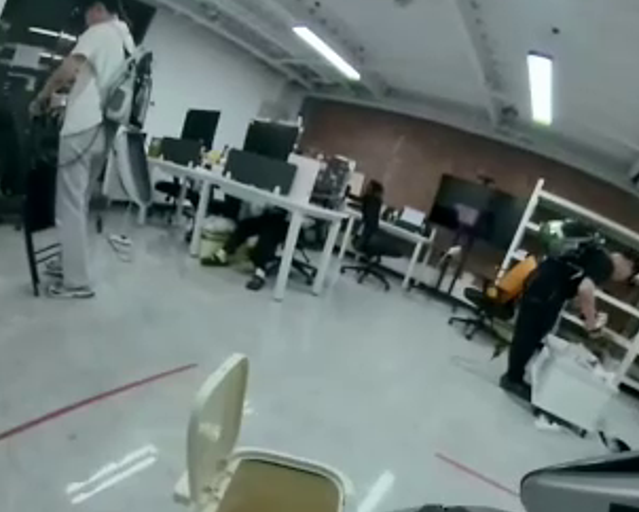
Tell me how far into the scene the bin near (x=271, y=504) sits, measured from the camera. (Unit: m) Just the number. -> 0.45
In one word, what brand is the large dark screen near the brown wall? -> Unknown
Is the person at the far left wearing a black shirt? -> No, that person's shirt is white.
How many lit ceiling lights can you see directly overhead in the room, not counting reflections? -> There are two lit ceiling lights.
